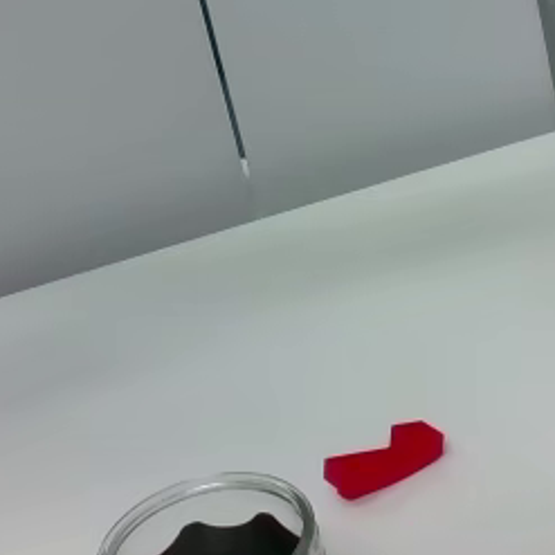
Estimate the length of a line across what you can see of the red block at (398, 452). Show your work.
Actual span: about 5.1 cm
Edges: (330, 486), (441, 432)
Span in the image = sqrt((441 - 330)^2 + (486 - 432)^2) = 123 px
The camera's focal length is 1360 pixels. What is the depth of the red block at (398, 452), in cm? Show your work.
Distance from the camera = focal length * actual span / span in the image = 1360 * 5.1 / 123 = 56.4 cm
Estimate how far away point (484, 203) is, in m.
0.749
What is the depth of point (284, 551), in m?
0.478
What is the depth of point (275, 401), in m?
0.611
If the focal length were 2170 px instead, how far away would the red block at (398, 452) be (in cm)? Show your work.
Distance from the camera = focal length * actual span / span in the image = 2170 * 5.1 / 123 = 90.0 cm
